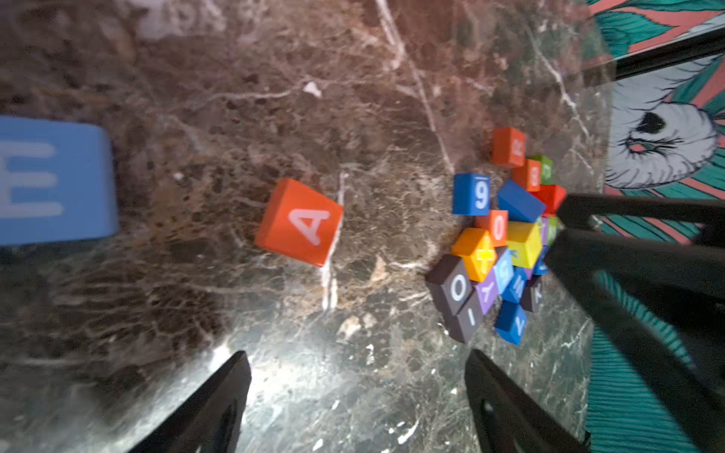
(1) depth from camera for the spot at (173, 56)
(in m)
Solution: Roughly 0.093 m from the viewpoint.
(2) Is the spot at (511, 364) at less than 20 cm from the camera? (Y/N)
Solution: N
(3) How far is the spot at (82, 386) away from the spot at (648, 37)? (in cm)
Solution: Looks like 82.3 cm.
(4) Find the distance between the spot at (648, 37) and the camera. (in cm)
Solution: Roughly 46.6 cm from the viewpoint.
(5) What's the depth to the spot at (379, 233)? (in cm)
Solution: Maybe 15.7 cm.
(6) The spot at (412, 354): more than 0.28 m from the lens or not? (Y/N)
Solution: N
